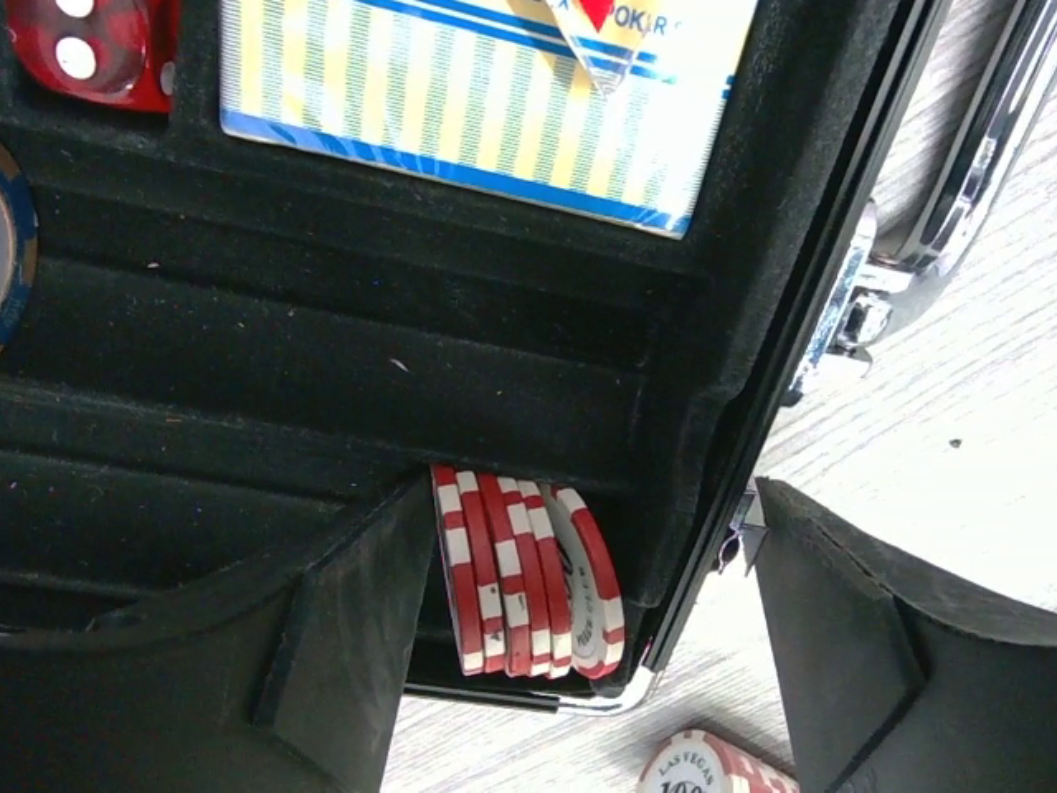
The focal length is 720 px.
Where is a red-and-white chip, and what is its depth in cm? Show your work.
Pixel: (595, 595)
Opposite edges: (572, 490), (604, 674)
Size in pixels = √((604 − 572)² + (674 − 490)²) = 187 px
True size ≈ 3.2 cm
Depth = focal length × true size / size in pixels = 720 × 3.2 / 187 = 12.3 cm
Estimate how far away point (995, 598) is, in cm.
8.1
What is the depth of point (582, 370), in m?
0.136
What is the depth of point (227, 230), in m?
0.121
